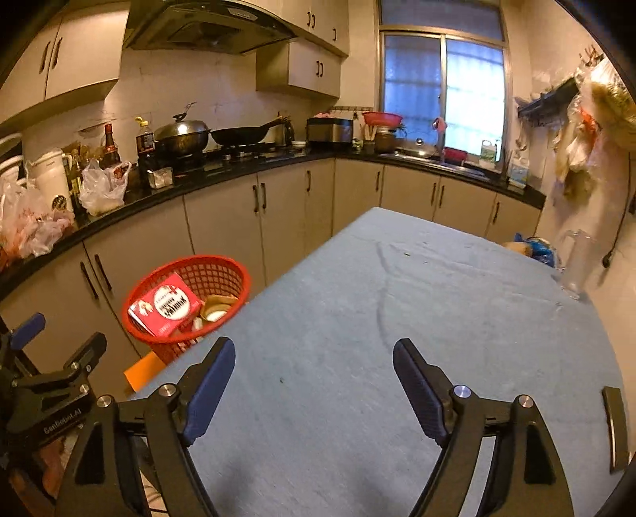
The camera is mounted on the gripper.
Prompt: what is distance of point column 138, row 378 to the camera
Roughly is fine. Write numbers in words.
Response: thirty-six centimetres

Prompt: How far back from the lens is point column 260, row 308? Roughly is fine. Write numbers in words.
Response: thirty centimetres

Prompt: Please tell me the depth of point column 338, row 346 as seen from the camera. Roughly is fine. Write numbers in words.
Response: twenty-six centimetres

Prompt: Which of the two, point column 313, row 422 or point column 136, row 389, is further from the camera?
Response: point column 136, row 389

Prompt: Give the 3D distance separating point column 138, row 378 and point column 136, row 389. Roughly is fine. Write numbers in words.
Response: three centimetres

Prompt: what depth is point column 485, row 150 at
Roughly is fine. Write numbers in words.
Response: one hundred thirty-seven centimetres

